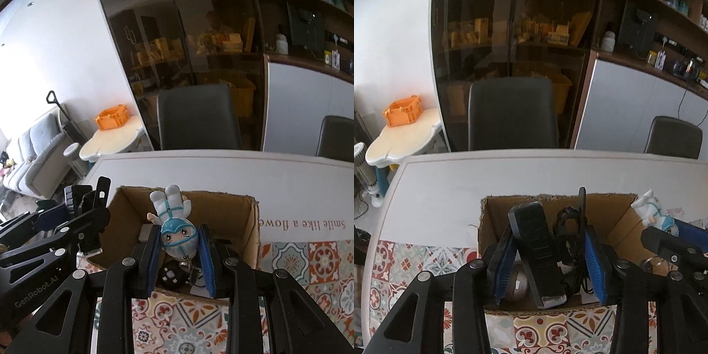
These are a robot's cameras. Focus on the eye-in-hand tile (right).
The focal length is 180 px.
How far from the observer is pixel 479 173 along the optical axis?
47.4cm

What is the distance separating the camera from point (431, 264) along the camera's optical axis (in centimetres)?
30.3

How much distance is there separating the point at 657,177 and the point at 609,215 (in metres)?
0.358

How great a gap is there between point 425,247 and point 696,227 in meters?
0.440

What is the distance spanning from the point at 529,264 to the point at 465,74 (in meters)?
1.088

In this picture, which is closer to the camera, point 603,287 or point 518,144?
point 603,287

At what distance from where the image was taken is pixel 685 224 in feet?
0.352

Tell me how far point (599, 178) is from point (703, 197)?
17.20 inches

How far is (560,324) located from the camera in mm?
240

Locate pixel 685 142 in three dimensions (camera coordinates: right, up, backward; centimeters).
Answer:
(65.1, 15.8, -57.0)

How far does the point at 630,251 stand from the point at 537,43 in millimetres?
995

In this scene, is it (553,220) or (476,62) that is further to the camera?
(476,62)

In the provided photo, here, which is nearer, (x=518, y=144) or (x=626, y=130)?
(x=518, y=144)

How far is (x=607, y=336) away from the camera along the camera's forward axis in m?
0.213

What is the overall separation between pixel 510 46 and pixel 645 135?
980 mm

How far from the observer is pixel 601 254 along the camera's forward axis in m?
0.081

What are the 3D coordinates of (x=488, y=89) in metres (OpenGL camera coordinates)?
(-0.185, 0.368, -0.700)

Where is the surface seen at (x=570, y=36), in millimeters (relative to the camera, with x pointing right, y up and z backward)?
(191, 781, -782)

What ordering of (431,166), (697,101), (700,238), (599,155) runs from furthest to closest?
1. (697,101)
2. (599,155)
3. (431,166)
4. (700,238)

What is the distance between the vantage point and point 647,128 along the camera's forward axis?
3.199 ft

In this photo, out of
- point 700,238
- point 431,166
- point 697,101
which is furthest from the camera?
point 697,101

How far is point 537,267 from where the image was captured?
0.310ft

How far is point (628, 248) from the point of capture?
0.271 meters
